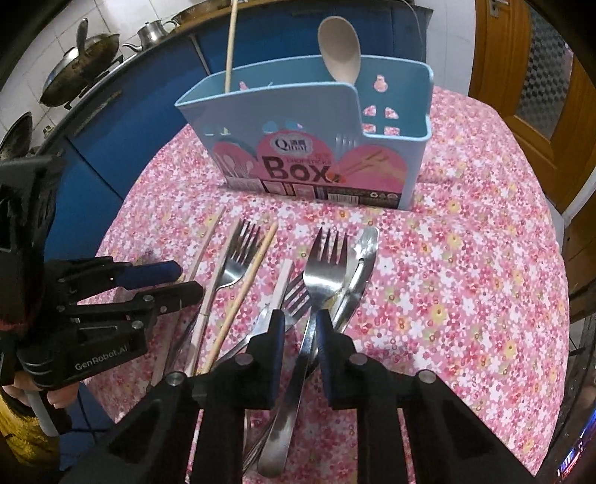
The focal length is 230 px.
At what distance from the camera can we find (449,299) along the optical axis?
0.133 m

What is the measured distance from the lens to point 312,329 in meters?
0.145

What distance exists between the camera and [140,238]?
22.4 cm

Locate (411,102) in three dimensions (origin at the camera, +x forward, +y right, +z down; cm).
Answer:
(13.1, 8.8, -12.3)

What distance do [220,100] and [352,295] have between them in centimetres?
16.1

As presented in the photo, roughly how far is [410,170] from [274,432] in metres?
0.202

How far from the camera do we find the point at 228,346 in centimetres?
15.1

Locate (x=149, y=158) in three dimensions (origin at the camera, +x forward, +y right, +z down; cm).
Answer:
(46.8, -39.4, -26.7)

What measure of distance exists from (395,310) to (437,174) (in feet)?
0.494

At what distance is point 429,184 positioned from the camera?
7.58 inches

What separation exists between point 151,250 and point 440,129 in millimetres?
372

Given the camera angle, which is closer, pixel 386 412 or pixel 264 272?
pixel 386 412

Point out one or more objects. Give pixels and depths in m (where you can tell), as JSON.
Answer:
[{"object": "wooden stick", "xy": [230, 45]}, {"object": "spoon", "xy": [340, 54]}, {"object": "fork", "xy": [317, 283], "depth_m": 0.145}, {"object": "blue utensil box", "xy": [309, 138], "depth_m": 0.138}]

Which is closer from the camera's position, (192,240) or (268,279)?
(268,279)

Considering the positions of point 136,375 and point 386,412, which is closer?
point 386,412

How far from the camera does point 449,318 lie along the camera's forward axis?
0.127m

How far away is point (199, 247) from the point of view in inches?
7.71

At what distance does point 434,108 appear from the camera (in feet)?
0.781
